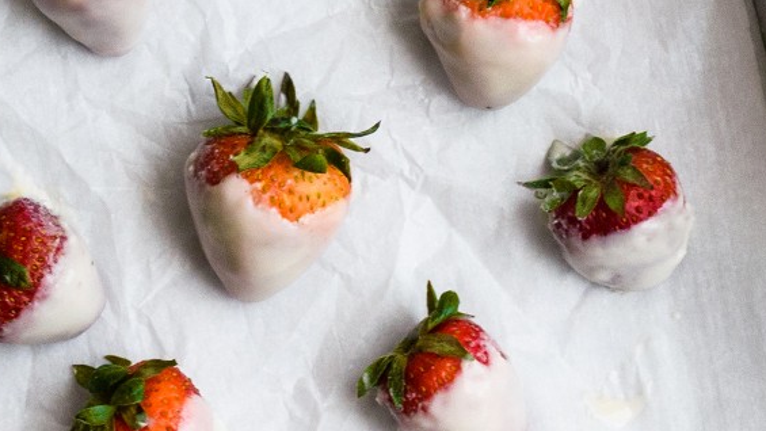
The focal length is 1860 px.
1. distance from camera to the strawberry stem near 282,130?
427 mm.
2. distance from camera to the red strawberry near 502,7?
426 mm.
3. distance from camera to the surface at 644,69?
445 mm.
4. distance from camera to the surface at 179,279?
445 mm.
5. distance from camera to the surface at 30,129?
447 mm.
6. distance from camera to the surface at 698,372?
440 mm.
